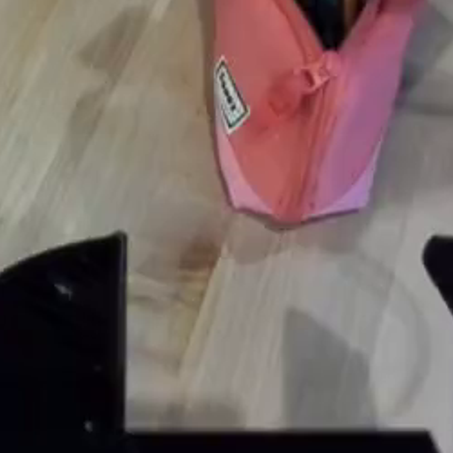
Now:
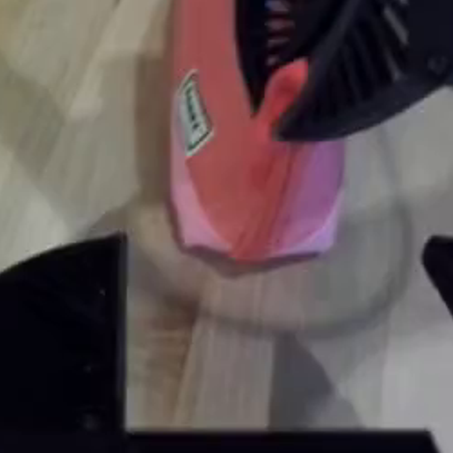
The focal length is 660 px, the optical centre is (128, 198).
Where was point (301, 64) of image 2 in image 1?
moved
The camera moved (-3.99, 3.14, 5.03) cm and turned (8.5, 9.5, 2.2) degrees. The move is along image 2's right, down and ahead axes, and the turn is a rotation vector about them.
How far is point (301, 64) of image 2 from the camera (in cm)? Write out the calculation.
In image 1: it moved, so can't triangulate
Estimated depth ≈ 22.3 cm
